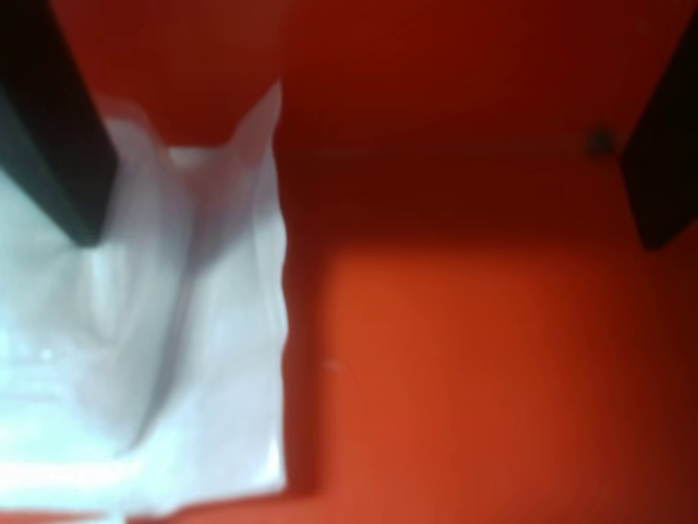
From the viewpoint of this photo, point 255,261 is 11 cm away.
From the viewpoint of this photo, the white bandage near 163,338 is 10 cm away.
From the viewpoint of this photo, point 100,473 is 9 cm away.
